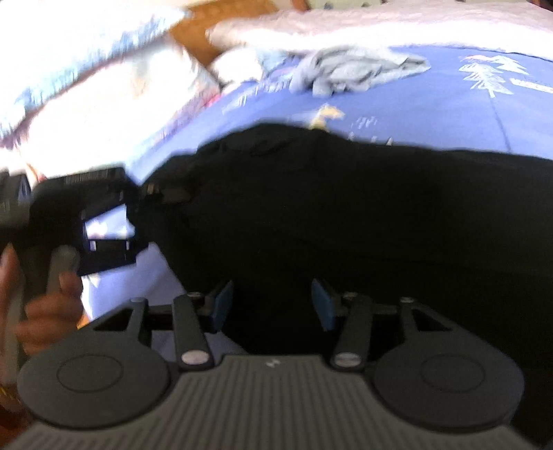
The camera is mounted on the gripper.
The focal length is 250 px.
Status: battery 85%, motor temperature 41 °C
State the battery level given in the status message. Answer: 85%
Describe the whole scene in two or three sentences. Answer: A large piece of black fabric lies on a bed covered with a blue sheet that has a white pattern. The black gripper's fingers are at the bottom of the view, and a hand on the left holds another black gripper-like device against the fabric. Pillows and a crumpled grey cloth are in the background.
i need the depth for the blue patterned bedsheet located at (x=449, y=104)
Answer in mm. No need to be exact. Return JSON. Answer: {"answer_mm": 333}
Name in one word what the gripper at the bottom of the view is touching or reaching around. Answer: Fabric
